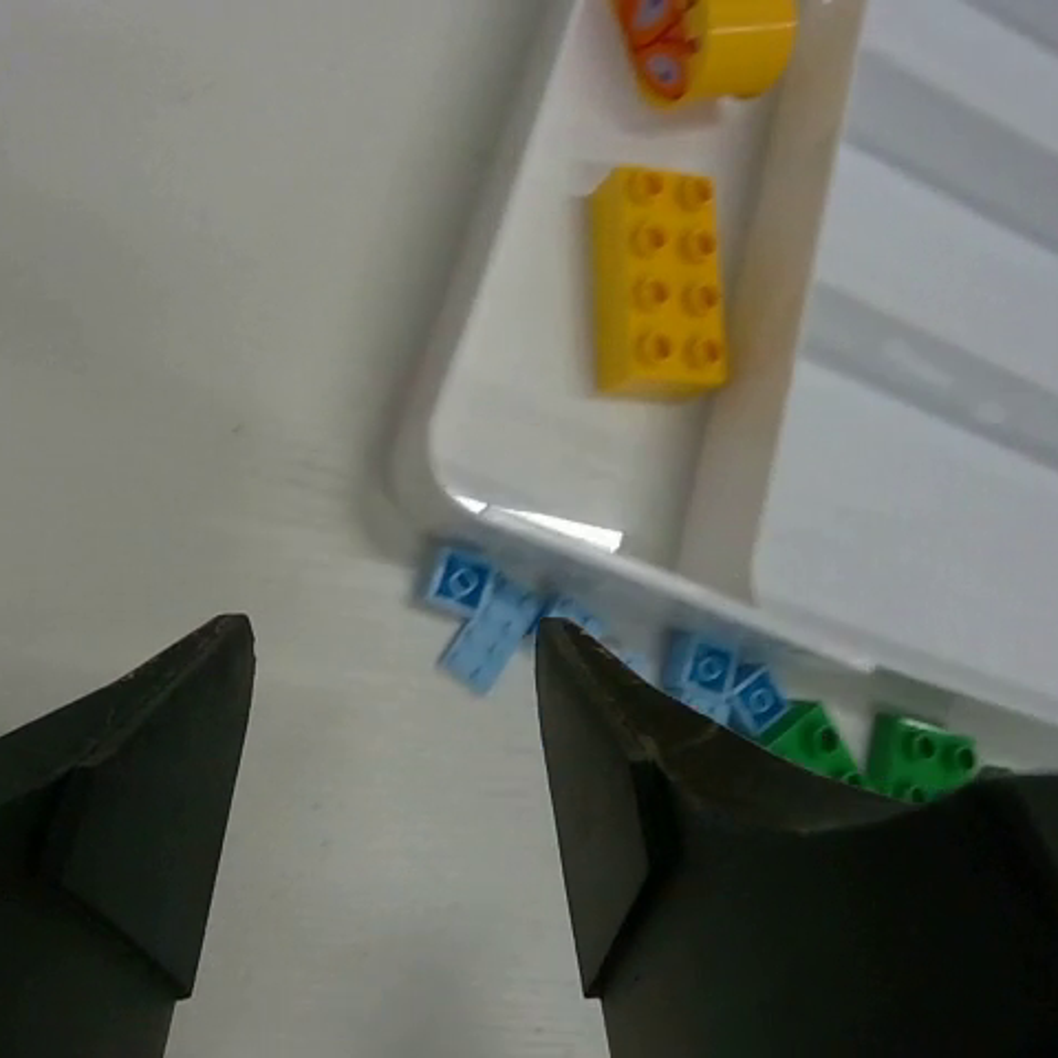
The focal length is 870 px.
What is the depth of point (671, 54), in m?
0.258
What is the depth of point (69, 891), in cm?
7.4
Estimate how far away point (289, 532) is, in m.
0.232
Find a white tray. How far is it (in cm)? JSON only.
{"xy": [534, 468], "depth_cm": 25.3}
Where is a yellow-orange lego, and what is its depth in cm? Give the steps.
Pixel: (662, 347)
Edges: (655, 169), (662, 396)
Apparent span = sqrt((662 - 655)**2 + (396 - 169)**2) = 227 px
Actual span ~ 6.5 cm
Depth = focal length * actual span / apparent span = 870 * 6.5 / 227 = 24.9 cm
